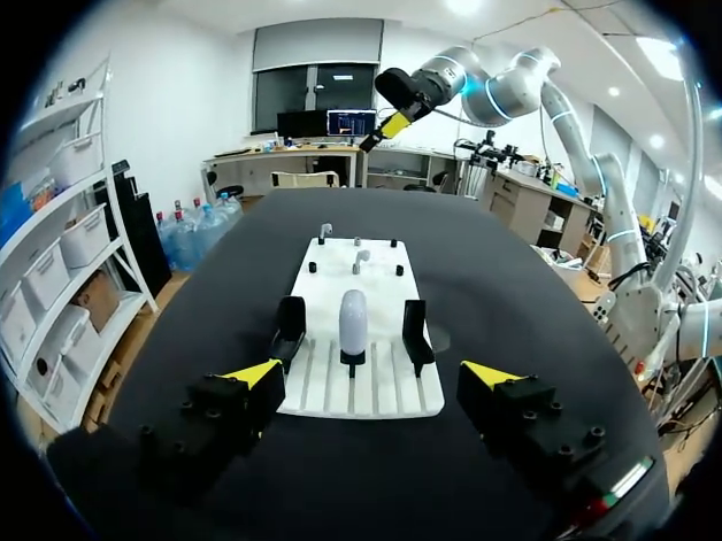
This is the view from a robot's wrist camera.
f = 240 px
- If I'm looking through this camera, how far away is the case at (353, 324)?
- Roughly 0.190 metres.
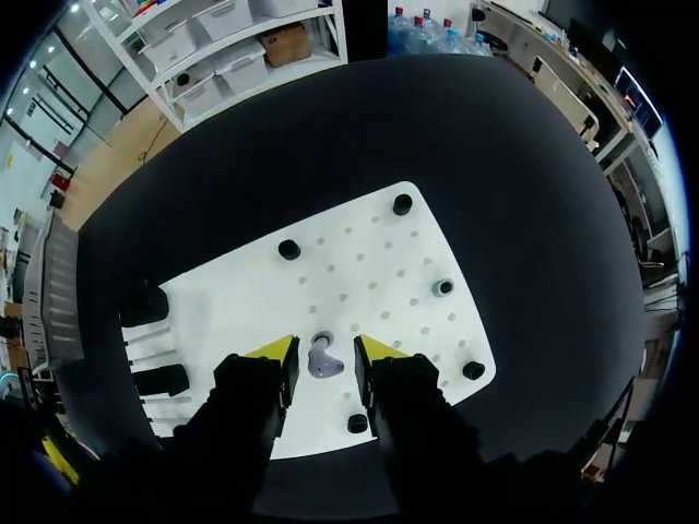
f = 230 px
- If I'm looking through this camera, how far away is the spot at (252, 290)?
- Roughly 0.147 metres.
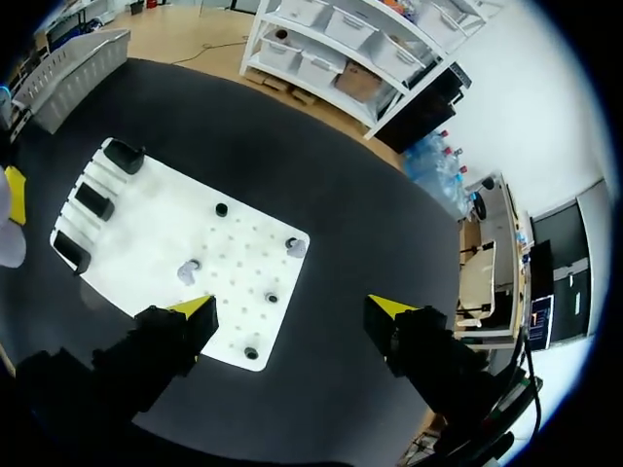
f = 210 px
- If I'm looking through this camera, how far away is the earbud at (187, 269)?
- Roughly 0.146 metres.
